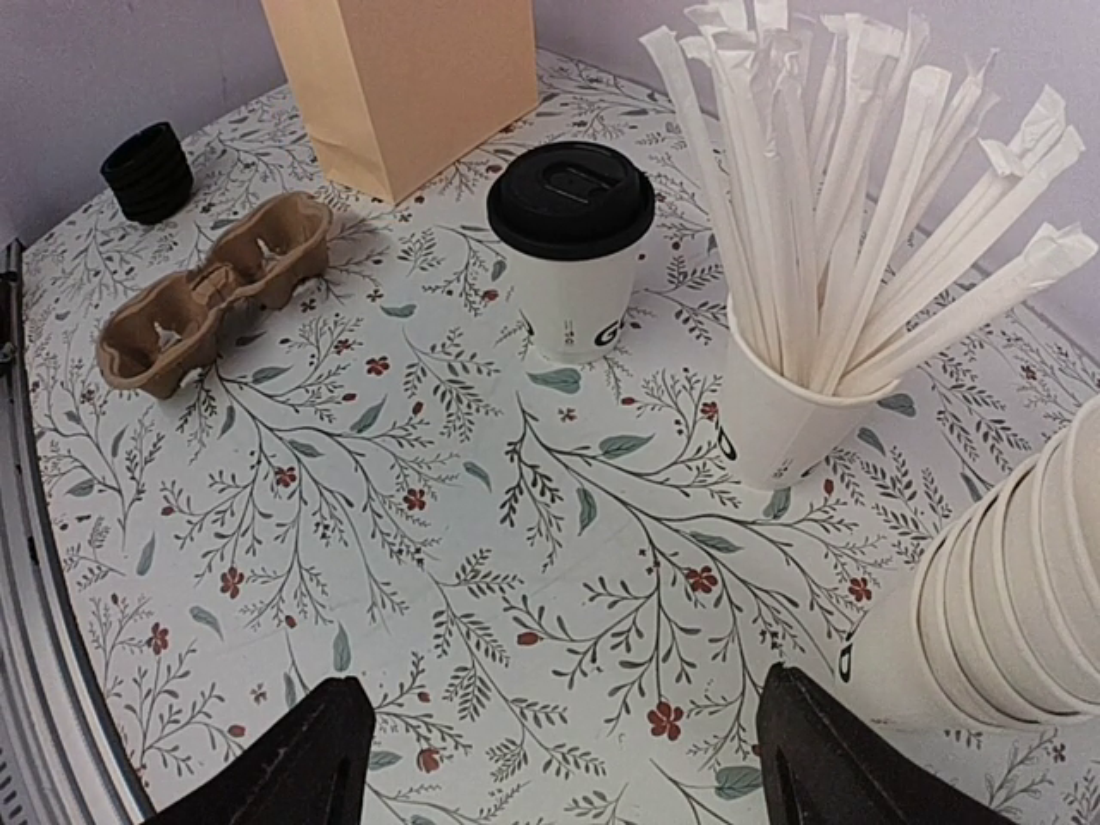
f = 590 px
[request] Where would the brown pulp cup carrier land, bottom or top, once the image is given a quarter-turn counterclockwise?
[reply] bottom
[request] Suppose the brown pulp cup carrier and a cup placed at the exact middle of the image trade positions. Which way does the brown pulp cup carrier travel, right or left?
[reply] right
